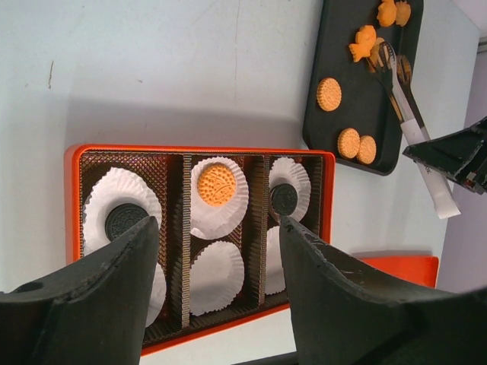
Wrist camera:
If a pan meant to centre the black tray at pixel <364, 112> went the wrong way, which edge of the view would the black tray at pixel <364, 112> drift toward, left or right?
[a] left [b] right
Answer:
b
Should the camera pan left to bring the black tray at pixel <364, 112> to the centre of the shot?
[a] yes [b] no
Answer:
b
